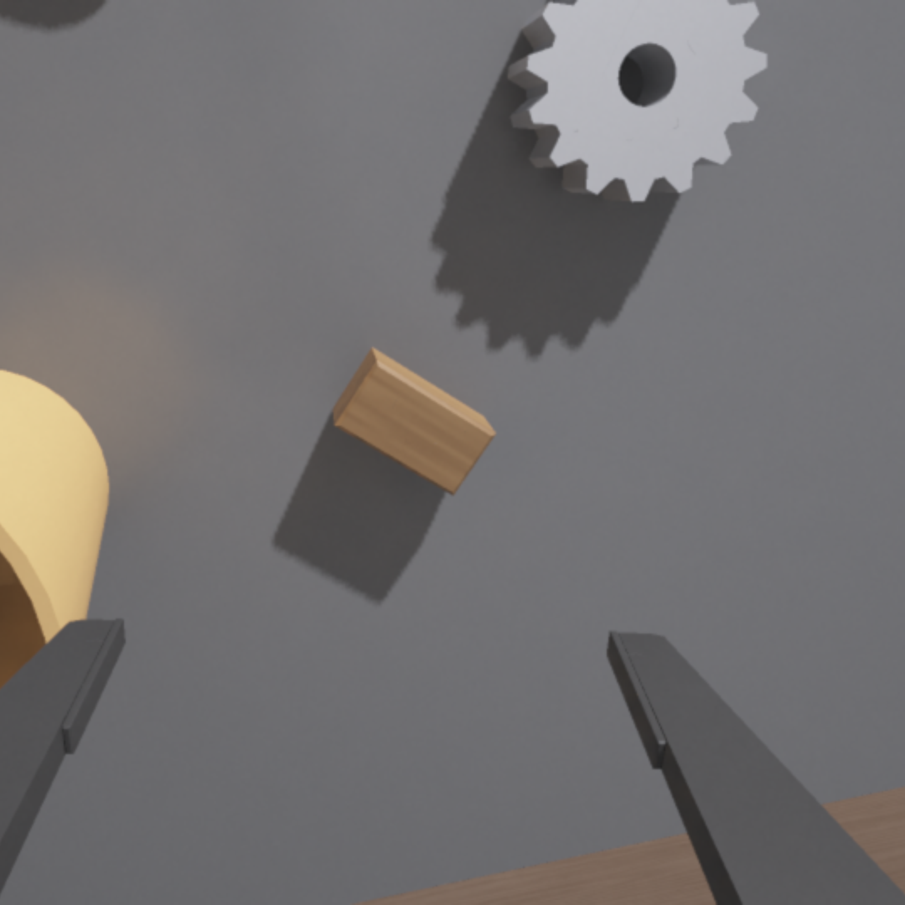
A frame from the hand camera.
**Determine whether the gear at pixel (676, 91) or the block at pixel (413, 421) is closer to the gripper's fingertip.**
block

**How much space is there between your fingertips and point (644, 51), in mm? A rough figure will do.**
160

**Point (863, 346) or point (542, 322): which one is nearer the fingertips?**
point (542, 322)

